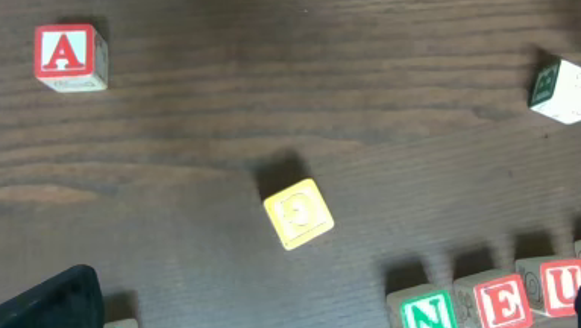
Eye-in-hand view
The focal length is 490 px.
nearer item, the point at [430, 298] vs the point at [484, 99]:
the point at [430, 298]
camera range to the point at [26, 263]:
11 inches
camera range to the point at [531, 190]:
12 inches
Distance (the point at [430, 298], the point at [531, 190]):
4 inches
